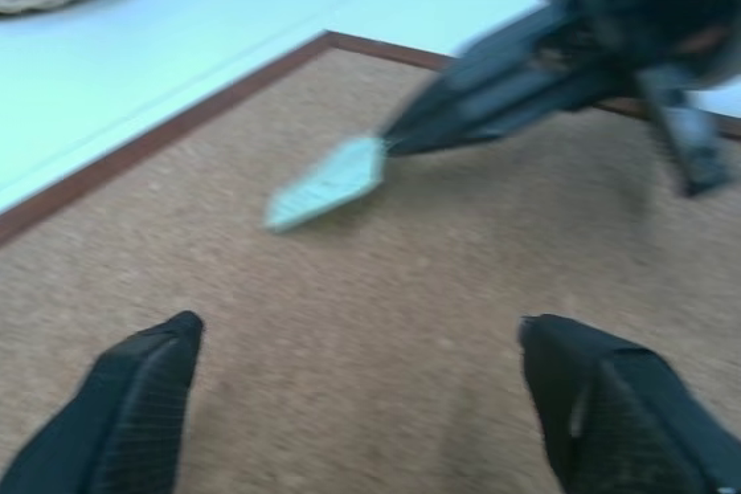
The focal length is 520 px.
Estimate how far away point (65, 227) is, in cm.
20.6
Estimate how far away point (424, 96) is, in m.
0.175
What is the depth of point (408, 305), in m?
0.168
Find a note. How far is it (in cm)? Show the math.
Position in the image: (326, 188)
Edge pixels: (265, 213), (385, 153)
Span in the image = √((385 − 265)² + (213 − 153)²) = 134 px
Real span ≈ 5.3 cm
Depth = focal length × real span / span in the image = 520 × 5.3 / 134 = 20.6 cm
